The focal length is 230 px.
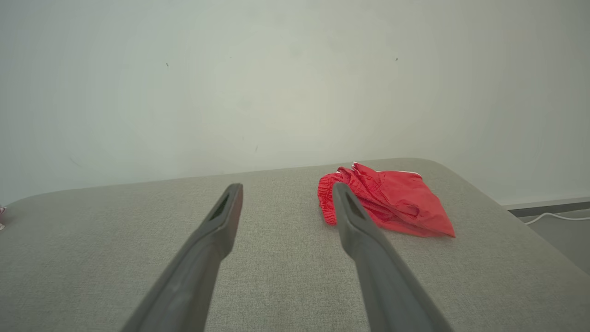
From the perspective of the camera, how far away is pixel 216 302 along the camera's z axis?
22.8 centimetres

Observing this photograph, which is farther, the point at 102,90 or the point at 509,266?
the point at 102,90

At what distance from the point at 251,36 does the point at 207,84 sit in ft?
0.523

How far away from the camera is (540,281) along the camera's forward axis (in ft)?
0.730

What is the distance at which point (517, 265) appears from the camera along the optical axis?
0.244m

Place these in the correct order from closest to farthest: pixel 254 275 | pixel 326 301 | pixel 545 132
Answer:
pixel 326 301
pixel 254 275
pixel 545 132

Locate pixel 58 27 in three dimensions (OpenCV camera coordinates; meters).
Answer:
(-0.567, -0.329, 0.507)

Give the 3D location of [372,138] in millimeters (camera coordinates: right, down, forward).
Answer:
(217, -73, 626)

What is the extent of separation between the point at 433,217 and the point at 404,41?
0.451 m

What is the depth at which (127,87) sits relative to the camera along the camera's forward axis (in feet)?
1.851

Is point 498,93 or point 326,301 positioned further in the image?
point 498,93

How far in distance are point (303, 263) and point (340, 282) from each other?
4.6 centimetres

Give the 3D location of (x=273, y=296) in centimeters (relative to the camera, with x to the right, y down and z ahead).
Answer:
(-2.1, 13.5, 23.0)

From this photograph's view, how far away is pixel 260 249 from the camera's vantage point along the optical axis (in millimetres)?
282

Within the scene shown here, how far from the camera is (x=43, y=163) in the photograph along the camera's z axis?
0.648 m

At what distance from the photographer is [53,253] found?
30.0cm

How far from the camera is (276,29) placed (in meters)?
0.518

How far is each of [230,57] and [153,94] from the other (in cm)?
22.5

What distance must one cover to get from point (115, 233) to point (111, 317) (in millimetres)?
145

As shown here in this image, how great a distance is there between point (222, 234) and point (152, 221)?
33.4cm

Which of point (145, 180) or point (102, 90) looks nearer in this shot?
point (102, 90)

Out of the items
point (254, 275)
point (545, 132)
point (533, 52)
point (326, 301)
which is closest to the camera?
point (326, 301)

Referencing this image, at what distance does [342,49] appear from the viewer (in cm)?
53.6
